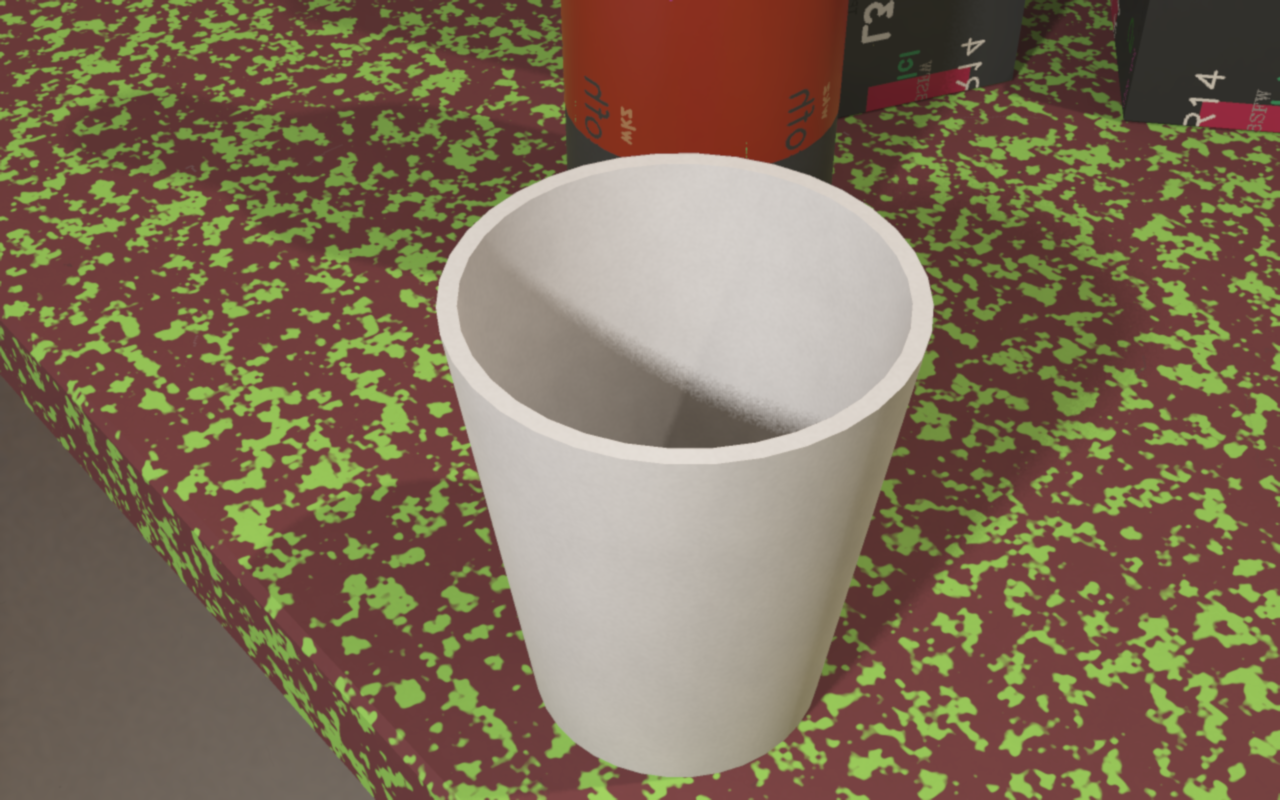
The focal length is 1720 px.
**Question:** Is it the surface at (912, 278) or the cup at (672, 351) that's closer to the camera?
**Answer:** The surface at (912, 278).

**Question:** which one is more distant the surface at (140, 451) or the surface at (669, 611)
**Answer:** The surface at (140, 451).

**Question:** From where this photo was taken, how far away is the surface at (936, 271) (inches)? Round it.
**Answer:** 16 inches.

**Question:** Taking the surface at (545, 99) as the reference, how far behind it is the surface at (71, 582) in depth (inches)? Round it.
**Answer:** 37 inches.

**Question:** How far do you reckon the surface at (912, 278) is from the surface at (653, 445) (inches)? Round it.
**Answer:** 3 inches.

